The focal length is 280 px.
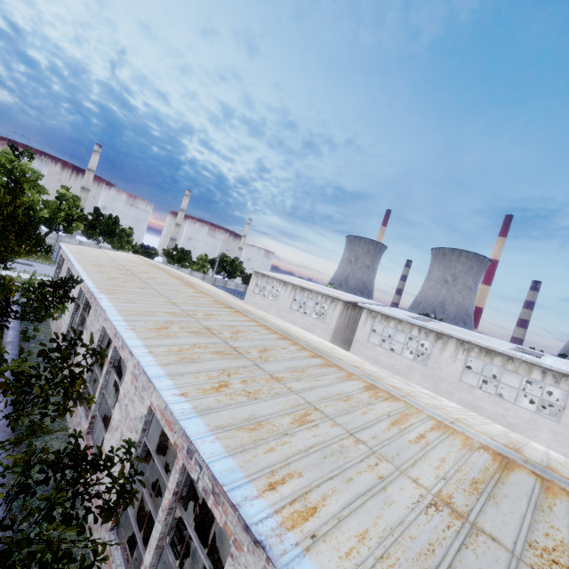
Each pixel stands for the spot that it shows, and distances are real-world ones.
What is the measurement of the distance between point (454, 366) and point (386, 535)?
21.6 metres

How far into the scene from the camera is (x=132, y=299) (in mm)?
12352

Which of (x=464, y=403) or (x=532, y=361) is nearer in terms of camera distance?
(x=532, y=361)

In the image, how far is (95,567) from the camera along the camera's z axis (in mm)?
6766

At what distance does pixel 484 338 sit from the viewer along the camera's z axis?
24.5 meters

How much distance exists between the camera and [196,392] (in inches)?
244

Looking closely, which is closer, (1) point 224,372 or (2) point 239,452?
(2) point 239,452

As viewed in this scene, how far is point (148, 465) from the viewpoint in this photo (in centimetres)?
1033

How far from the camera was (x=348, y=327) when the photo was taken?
31.8 metres

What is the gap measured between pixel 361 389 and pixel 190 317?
7119mm

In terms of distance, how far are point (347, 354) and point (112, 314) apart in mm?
11195

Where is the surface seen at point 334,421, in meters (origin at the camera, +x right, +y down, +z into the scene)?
(1.12, 3.06, 6.33)

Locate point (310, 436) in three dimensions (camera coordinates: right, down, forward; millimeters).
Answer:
(517, 2987, 5605)

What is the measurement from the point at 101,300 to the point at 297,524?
1083 cm

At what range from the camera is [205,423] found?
5238mm

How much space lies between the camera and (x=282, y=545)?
3.36m

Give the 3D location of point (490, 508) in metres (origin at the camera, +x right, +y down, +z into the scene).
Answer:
(3.46, 3.76, 4.78)

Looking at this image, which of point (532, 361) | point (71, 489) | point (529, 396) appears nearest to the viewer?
point (71, 489)

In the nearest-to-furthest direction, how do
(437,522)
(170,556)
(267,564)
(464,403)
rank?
(267,564) → (437,522) → (170,556) → (464,403)

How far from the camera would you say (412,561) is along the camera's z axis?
3541 mm

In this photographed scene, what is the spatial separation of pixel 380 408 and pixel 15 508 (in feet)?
33.0

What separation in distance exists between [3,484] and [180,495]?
265 centimetres

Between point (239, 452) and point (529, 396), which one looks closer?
point (239, 452)
